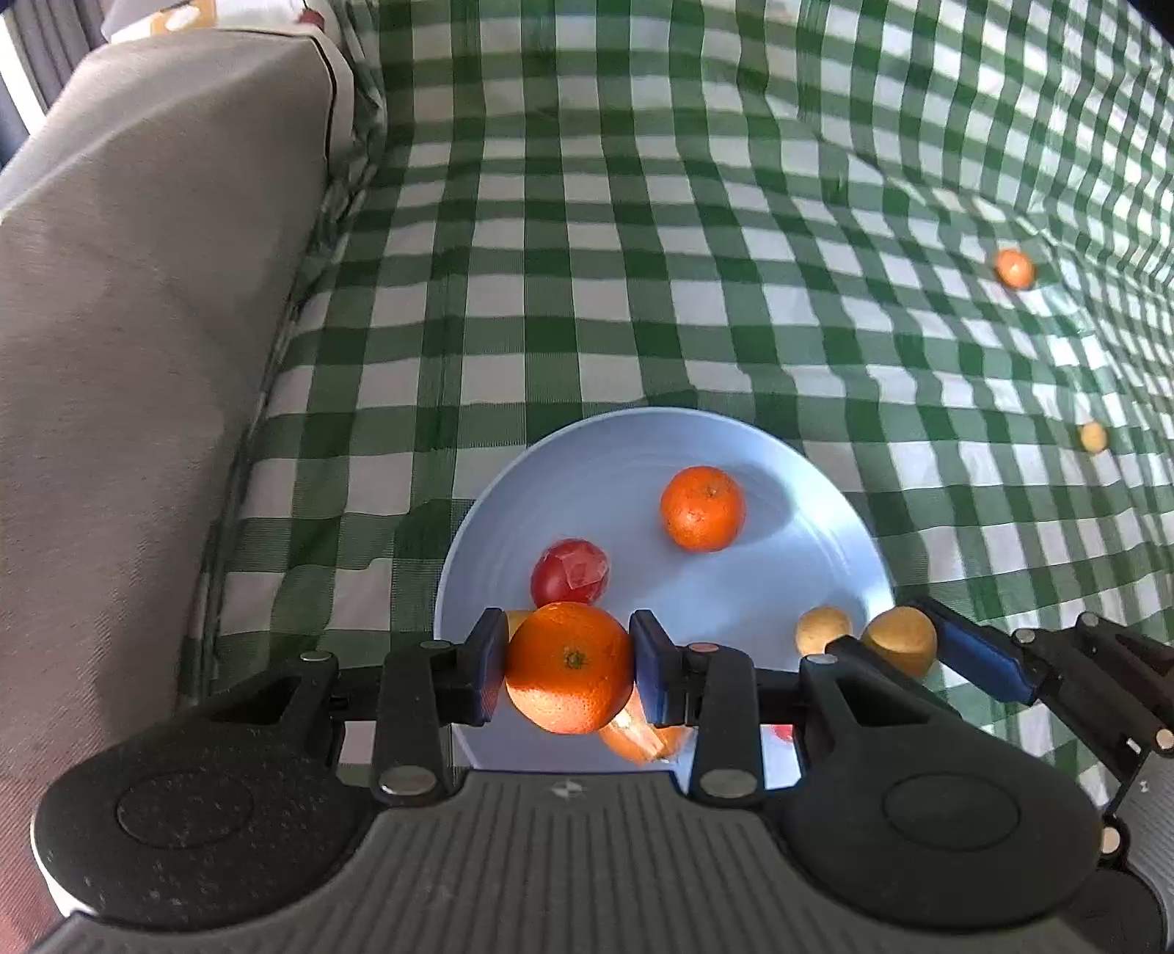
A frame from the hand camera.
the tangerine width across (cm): 4
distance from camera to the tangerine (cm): 22
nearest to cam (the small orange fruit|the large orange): large orange
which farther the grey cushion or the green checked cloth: green checked cloth
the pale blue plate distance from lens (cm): 24
